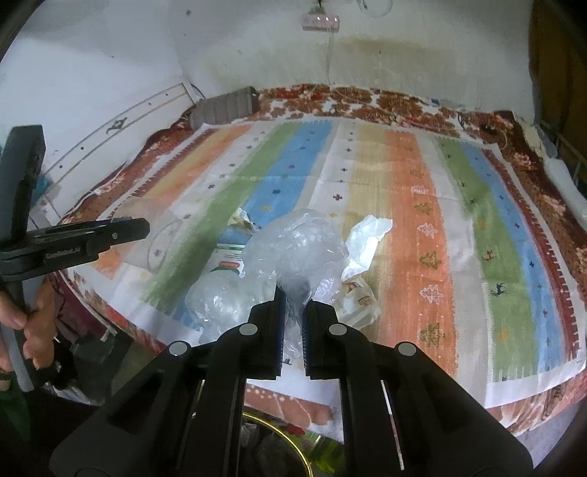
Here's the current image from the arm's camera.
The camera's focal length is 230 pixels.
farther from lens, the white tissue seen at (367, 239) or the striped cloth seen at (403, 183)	the striped cloth
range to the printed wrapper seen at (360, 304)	10.1 in
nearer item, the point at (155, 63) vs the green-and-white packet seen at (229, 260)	the green-and-white packet seen at (229, 260)
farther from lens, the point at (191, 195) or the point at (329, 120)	the point at (329, 120)
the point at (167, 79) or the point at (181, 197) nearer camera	the point at (181, 197)
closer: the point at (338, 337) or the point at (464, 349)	the point at (338, 337)
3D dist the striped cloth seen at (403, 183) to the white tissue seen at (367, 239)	8.9 in
